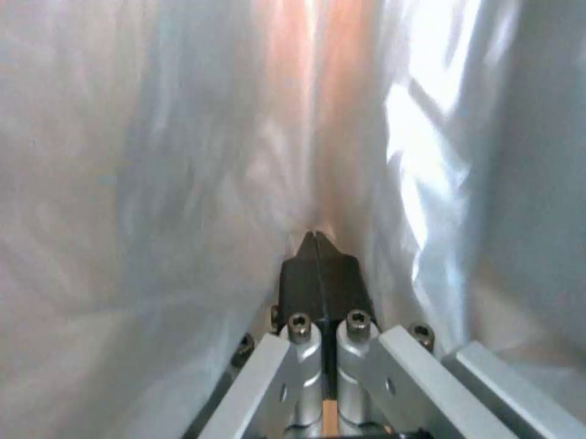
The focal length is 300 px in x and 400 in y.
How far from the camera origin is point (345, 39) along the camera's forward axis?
0.385 ft

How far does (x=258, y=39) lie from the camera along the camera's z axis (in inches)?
4.66

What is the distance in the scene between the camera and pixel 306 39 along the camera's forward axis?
0.12 m
